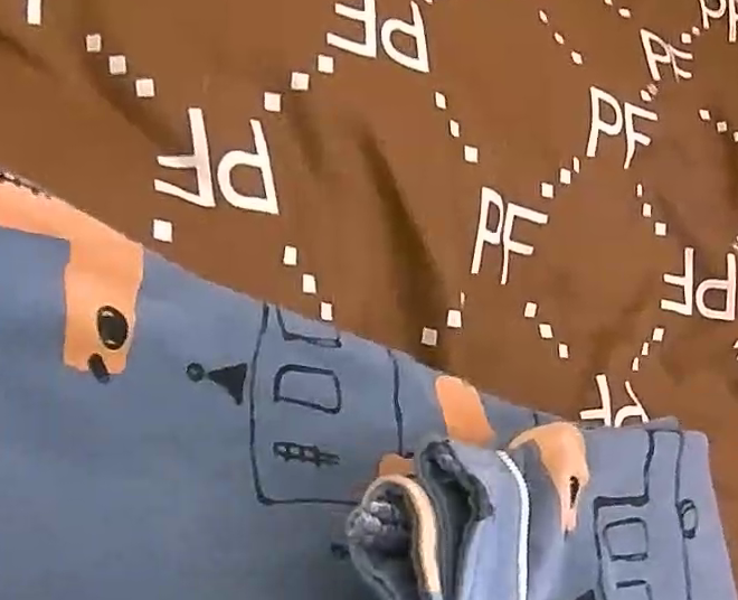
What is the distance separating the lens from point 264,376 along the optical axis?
0.182 meters

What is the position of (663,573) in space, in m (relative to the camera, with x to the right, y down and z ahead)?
(0.079, 0.071, 0.203)

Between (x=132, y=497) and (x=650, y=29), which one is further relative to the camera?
(x=650, y=29)

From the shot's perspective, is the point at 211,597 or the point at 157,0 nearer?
the point at 211,597

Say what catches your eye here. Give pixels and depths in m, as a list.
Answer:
- brown bedspread (428, 43): 0.234 m

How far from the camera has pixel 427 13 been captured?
0.239 meters

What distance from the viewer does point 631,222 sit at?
285 mm

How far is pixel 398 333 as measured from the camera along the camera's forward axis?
220 mm

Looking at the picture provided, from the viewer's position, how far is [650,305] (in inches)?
11.28

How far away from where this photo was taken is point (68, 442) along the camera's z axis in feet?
0.491

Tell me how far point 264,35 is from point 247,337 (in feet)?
0.263

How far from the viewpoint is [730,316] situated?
0.290m

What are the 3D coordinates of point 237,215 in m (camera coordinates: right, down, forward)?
(-0.031, -0.020, 0.193)

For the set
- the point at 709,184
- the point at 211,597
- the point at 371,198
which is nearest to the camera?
the point at 211,597

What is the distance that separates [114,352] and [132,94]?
0.065m

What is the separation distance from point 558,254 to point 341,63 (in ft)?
0.317

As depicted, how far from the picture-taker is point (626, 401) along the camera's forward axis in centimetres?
26.5

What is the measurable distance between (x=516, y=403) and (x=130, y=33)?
5.83 inches
